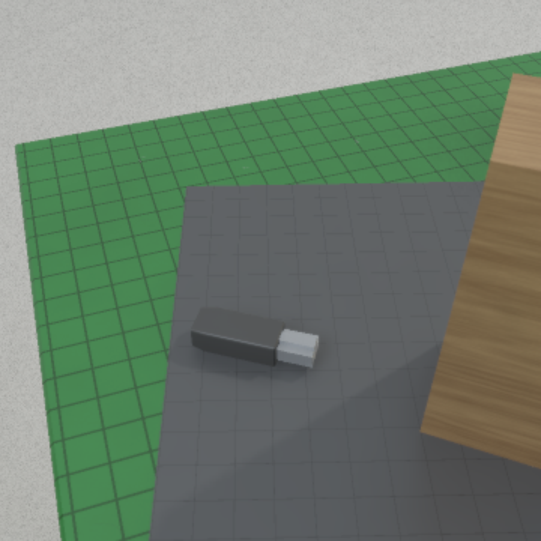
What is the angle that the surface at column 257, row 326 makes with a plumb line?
90 degrees
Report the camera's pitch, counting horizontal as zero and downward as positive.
44 degrees
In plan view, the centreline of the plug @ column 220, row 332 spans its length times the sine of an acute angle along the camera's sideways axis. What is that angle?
74 degrees
